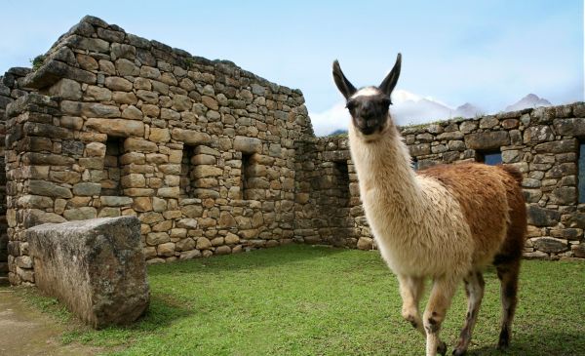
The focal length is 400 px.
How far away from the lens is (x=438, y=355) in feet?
10.6

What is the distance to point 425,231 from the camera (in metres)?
2.78

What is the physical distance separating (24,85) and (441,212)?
7347 mm

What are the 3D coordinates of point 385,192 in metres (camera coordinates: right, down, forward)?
(0.64, 0.10, 2.78)

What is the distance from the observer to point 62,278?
4598mm

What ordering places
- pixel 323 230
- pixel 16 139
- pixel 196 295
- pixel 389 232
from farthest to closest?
pixel 323 230 → pixel 16 139 → pixel 196 295 → pixel 389 232

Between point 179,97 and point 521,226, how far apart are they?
6.70m

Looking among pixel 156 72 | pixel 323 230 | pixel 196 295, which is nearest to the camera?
pixel 196 295

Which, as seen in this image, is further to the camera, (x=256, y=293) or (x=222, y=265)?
(x=222, y=265)

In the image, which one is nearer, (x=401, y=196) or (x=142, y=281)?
(x=401, y=196)

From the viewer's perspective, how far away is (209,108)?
877 cm

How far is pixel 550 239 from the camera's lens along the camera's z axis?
275 inches

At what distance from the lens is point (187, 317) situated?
14.3ft

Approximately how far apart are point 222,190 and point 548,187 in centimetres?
627

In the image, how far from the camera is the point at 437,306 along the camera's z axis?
2.68 meters

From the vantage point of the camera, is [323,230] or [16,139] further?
[323,230]

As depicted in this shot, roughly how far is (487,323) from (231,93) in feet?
23.3

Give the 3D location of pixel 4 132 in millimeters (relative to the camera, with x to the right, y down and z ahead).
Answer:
(-5604, -891, 7859)

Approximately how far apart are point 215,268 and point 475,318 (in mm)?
4856

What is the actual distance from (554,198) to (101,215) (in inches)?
307

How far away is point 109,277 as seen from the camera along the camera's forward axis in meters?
3.94

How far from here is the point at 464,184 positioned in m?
3.29

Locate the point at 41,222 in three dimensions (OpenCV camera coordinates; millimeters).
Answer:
(-3820, 682, 6148)
